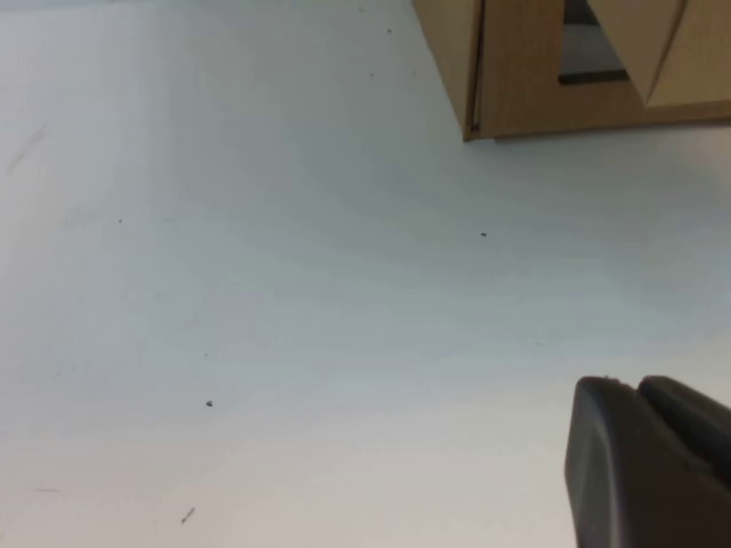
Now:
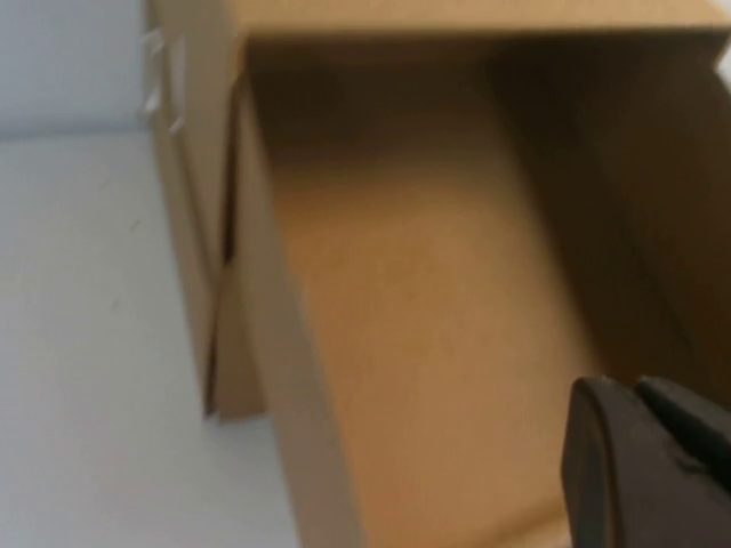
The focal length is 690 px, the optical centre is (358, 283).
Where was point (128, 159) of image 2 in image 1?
out of view
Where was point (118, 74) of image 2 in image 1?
out of view
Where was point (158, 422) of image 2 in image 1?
[416, 149]
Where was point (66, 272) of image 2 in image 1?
[326, 56]
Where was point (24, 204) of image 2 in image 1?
[289, 19]
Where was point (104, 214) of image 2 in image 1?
[361, 23]
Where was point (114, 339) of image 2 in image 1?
[371, 96]
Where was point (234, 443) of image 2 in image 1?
[498, 165]
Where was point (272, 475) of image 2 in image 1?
[544, 189]
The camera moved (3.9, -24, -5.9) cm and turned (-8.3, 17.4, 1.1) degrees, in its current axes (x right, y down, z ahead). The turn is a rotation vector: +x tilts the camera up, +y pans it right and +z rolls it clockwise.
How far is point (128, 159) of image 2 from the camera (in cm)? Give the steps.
Match in image 1: out of view, so can't triangulate
Depth by eye ≈ 62.7 cm
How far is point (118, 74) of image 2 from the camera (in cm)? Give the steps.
Match in image 1: out of view, so can't triangulate
Depth by eye ≈ 61.0 cm
